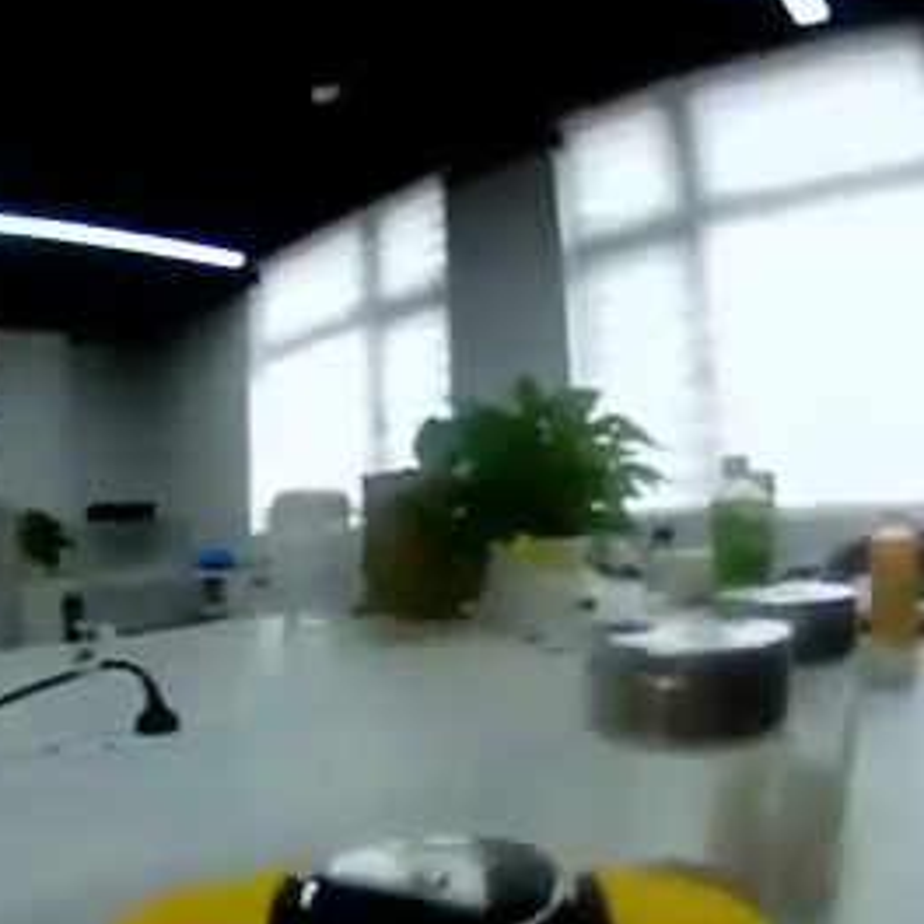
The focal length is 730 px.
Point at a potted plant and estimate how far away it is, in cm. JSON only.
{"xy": [537, 474], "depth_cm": 102.0}
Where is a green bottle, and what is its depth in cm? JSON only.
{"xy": [740, 509], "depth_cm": 69.1}
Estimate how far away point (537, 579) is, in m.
0.964
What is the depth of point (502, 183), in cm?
309.1
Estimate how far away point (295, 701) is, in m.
0.641
